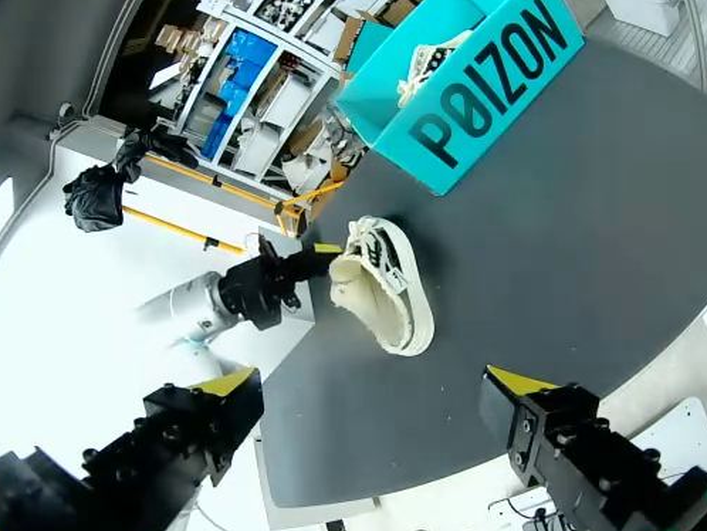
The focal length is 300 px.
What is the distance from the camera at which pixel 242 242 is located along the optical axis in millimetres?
2297

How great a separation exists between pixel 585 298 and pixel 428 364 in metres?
0.23

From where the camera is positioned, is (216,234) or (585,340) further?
(216,234)

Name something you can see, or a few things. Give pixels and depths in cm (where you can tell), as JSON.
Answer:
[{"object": "shoe", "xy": [379, 293]}, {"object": "shoebox", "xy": [486, 87], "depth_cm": 33.1}]

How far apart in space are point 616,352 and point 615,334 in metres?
0.02

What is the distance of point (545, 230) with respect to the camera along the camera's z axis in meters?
0.30

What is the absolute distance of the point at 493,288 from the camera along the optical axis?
34.4 cm

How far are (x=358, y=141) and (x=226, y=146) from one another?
1247 millimetres

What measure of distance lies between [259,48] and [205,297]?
2.06 m

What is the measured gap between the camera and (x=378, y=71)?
1.756 ft

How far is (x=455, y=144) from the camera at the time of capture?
393 mm

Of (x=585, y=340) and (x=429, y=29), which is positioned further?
(x=429, y=29)

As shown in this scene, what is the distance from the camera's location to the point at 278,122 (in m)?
2.14

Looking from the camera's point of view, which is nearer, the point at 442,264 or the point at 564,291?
the point at 564,291

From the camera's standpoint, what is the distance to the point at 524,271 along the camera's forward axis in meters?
0.31

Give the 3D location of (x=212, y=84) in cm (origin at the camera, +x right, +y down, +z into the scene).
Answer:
(-128.7, -160.4, 209.1)

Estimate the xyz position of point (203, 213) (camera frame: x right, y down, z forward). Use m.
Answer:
(-1.215, -0.417, 2.179)

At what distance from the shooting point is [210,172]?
2305mm
